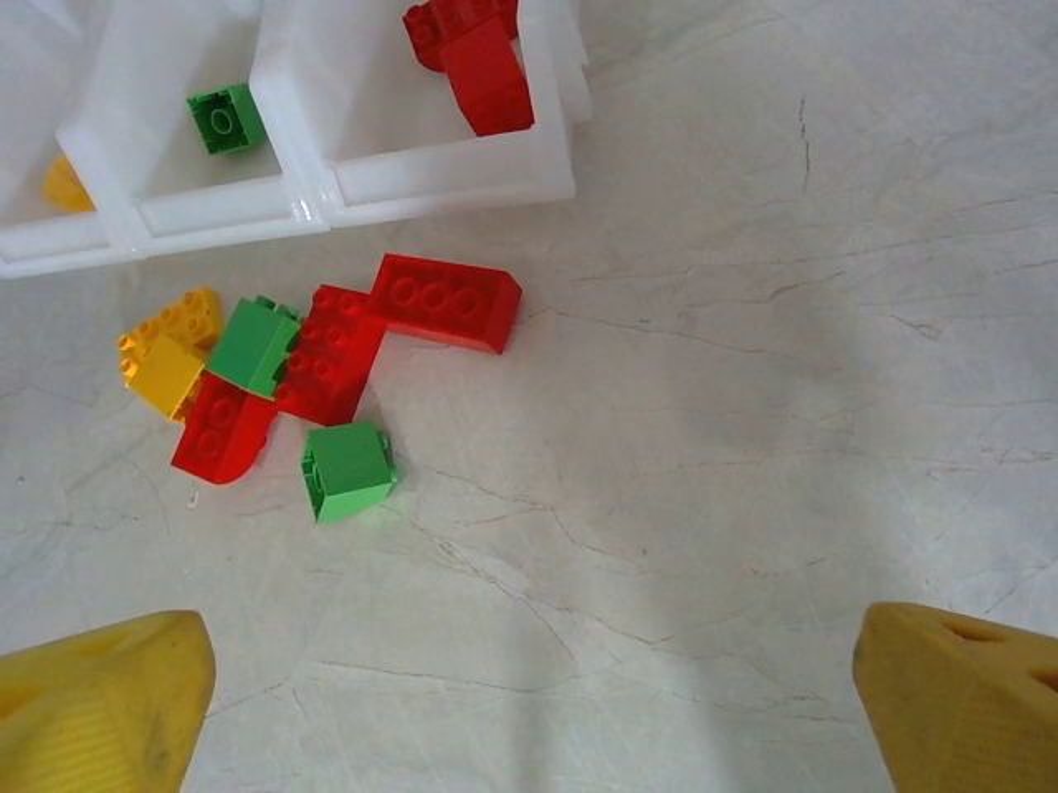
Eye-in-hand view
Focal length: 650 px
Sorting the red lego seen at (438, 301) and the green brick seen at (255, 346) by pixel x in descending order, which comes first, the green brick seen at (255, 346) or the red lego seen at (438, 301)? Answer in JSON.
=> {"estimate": "the red lego"}
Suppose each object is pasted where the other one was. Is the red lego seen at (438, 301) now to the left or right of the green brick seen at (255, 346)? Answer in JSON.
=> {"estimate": "left"}
